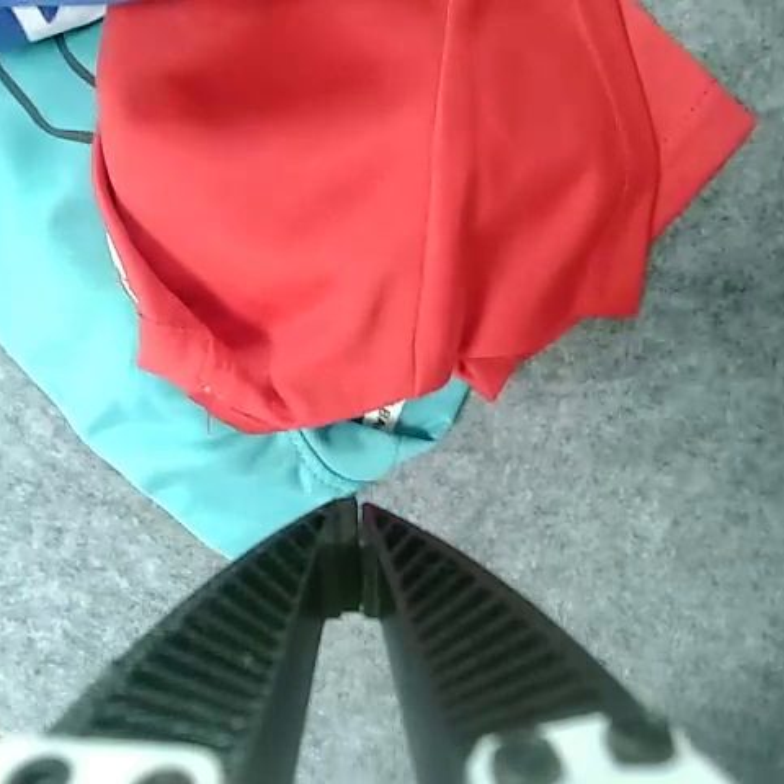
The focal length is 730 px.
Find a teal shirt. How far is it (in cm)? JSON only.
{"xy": [5, 213], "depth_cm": 20.2}
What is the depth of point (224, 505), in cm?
22.1
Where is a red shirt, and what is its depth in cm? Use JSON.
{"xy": [365, 200], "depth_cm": 16.3}
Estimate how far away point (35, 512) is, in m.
0.258
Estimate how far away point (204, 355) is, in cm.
16.3
